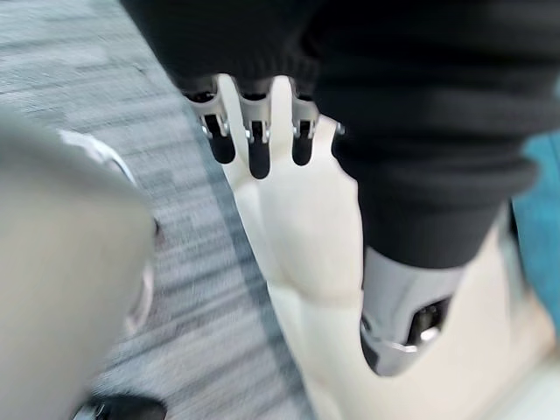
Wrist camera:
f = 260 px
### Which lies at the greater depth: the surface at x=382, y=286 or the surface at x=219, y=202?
surface at x=219, y=202

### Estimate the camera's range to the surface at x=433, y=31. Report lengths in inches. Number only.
1.6

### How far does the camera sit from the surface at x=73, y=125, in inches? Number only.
20.6

